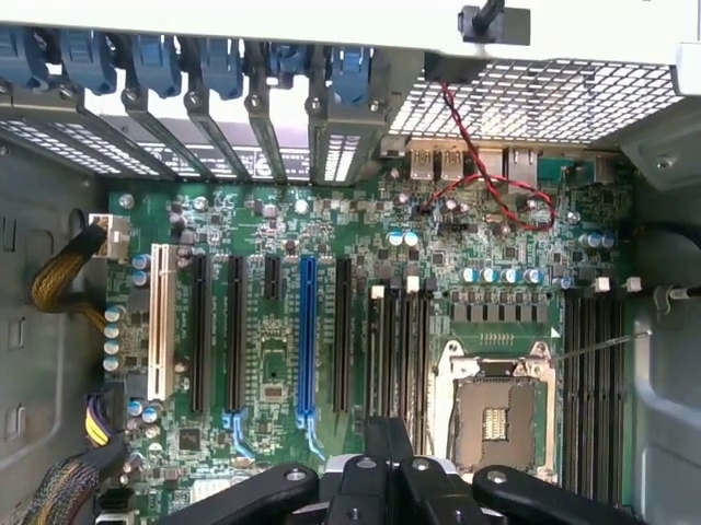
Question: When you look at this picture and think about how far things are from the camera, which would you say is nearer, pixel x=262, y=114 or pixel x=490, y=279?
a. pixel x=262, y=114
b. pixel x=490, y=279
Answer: a.

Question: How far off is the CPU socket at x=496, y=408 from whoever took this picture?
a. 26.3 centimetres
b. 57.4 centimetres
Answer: a.

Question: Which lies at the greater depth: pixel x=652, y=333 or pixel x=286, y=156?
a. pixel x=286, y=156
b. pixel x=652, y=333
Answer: b.

